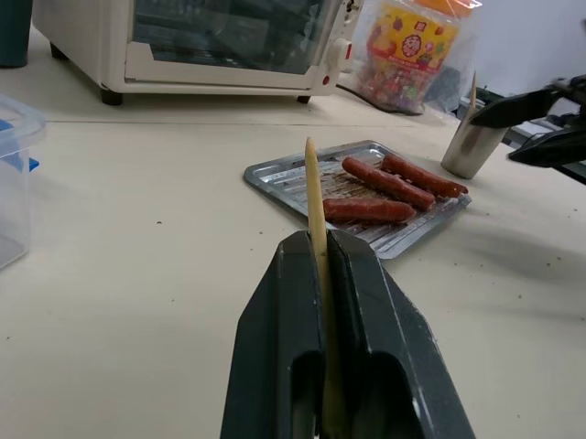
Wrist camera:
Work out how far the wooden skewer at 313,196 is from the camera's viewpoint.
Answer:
0.108 m
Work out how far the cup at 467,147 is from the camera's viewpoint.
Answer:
0.463 m
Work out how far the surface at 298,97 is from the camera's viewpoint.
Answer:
0.534 m
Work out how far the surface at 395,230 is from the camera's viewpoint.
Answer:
0.291 m
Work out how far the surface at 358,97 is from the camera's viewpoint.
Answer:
0.696 m
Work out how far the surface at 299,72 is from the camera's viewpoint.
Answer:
0.472 m
